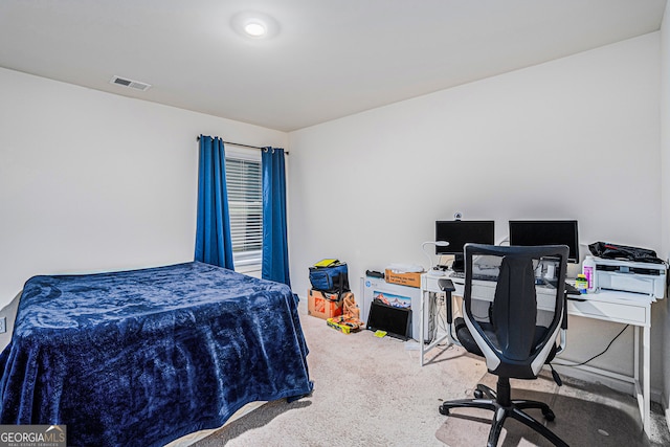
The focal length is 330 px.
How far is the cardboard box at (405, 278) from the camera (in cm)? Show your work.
Endpoints: (384, 276), (420, 280)
Real size ≈ 36.2 cm
Size in the image = sqrt((420 - 384)^2 + (280 - 276)^2) = 36 px
Distance = focal length * real size / size in the image = 330 * 36.2 / 36 = 331.8 cm
